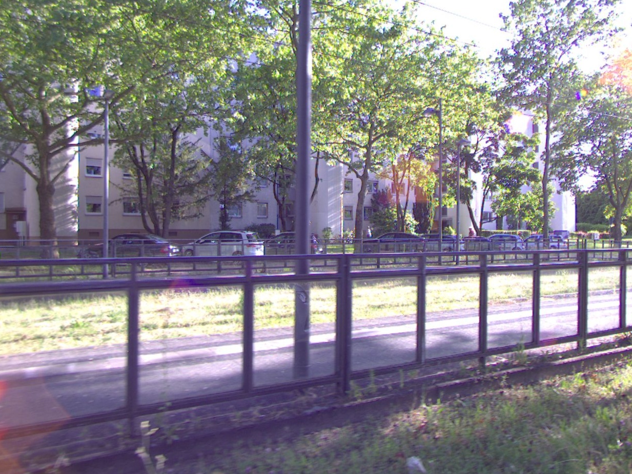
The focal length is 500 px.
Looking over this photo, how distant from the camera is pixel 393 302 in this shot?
959 centimetres

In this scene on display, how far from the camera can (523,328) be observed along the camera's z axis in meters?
5.66

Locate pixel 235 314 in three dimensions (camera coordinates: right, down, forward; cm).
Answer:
(-134, 123, 838)

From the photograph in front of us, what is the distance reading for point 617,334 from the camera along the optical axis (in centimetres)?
546

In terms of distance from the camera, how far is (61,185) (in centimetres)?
3312

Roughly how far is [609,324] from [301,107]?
183 inches

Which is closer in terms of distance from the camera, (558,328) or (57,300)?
(558,328)

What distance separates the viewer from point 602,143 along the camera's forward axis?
36810 millimetres

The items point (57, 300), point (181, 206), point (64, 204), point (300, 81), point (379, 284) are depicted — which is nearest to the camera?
point (300, 81)

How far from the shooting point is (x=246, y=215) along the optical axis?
45946 millimetres

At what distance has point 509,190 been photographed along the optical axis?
1730 inches

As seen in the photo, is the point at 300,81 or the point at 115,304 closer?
the point at 300,81

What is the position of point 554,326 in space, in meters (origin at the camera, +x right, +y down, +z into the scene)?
(2.74, 0.99, 5.82)

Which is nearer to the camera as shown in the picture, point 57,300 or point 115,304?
point 115,304

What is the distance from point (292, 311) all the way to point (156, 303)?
8.87 feet

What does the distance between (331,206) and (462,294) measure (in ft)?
118

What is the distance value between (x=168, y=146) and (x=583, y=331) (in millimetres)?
36386

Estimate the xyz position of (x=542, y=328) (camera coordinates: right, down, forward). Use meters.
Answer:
(2.63, 1.03, 5.87)

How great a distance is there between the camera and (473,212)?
59.3m

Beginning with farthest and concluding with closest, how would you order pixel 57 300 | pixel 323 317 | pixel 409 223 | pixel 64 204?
pixel 409 223 → pixel 64 204 → pixel 57 300 → pixel 323 317

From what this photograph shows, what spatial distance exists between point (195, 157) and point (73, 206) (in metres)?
10.9

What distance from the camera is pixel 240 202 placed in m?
45.6

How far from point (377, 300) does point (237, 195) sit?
33387mm
